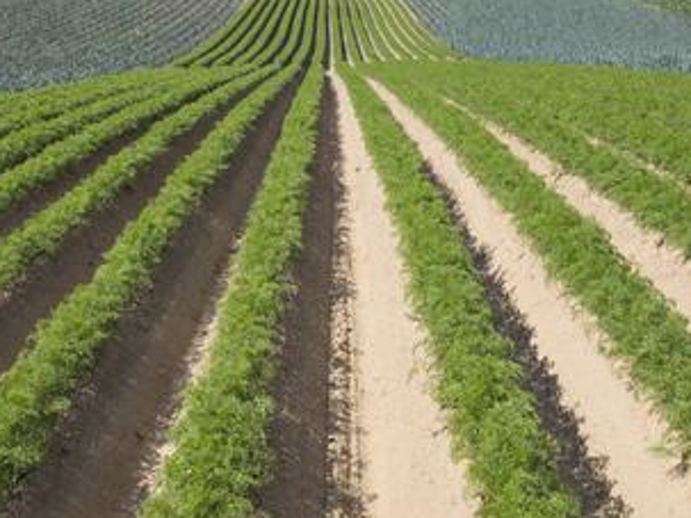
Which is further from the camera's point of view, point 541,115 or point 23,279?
point 541,115

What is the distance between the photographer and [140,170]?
24536 millimetres

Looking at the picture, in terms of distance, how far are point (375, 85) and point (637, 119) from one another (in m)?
25.6

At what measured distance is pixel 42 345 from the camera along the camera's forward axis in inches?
514

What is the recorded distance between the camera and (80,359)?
12.7 meters

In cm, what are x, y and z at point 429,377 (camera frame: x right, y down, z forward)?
(124, 174, 1314)

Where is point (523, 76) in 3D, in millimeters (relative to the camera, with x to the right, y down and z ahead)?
(8571, -8862, 42537)

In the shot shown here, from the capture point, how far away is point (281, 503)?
34.1ft

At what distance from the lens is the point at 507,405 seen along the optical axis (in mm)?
11206

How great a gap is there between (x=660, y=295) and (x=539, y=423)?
4489mm

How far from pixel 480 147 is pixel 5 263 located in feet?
47.9

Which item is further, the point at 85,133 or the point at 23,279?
the point at 85,133

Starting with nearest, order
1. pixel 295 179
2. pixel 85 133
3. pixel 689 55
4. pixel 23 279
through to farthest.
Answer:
pixel 23 279
pixel 295 179
pixel 85 133
pixel 689 55

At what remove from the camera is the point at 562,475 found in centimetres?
1087

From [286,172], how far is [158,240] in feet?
23.7

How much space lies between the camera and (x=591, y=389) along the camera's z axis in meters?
12.8

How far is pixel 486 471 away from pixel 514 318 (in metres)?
5.81

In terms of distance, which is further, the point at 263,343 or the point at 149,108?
the point at 149,108

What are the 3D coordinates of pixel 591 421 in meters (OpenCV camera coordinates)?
(3.30, 2.17, 12.07)

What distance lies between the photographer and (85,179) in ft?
80.0

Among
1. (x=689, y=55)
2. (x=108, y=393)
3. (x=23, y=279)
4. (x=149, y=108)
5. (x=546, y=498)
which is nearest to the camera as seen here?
(x=546, y=498)

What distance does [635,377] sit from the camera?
1229 centimetres

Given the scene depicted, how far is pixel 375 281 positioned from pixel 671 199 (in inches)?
245
